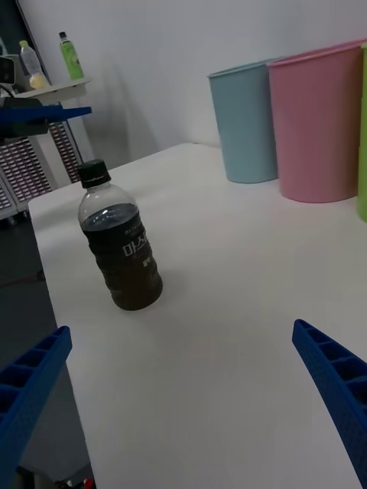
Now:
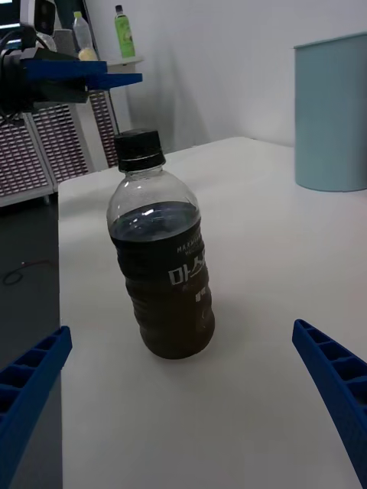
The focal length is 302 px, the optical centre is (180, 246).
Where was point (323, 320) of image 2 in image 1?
[234, 271]
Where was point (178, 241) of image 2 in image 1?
[125, 227]
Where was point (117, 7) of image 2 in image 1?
[61, 34]
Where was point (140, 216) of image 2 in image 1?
[99, 215]
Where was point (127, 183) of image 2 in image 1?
[88, 195]
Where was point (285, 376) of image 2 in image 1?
[207, 306]
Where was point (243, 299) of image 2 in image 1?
[183, 267]
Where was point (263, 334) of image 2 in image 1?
[195, 285]
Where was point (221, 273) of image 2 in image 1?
[168, 253]
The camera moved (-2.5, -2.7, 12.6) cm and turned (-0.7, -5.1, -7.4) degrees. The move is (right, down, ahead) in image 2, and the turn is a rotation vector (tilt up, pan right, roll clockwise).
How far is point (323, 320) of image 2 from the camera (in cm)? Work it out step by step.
Same point in image 1: (234, 271)
Lens distortion: small
With the camera's turn undone = (234, 271) rotated by (0.7, 5.1, 7.4) degrees = (259, 276)
Shift in x = 259 - 323 = -64 px
Pixels from centre = 259 - 180 = 79 px
Depth = (focal length * move right - pixels from centre * move ahead) / shift = (302 * (-2.5) - 79 * 12.6) / (-64) = (-755 - 995.4) / (-64) = -1750.4 / (-64) = 27.4 cm
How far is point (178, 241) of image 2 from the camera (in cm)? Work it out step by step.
Same point in image 1: (125, 227)
Lens distortion: small
With the camera's turn undone = (125, 227) rotated by (0.7, 5.1, 7.4) degrees = (155, 218)
Shift in x = 155 - 178 = -23 px
Pixels from centre = 155 - 180 = -25 px
Depth = (focal length * move right - pixels from centre * move ahead) / shift = (302 * (-2.5) - (-25) * 12.6) / (-23) = (-755 - (-315)) / (-23) = -440 / (-23) = 19.1 cm
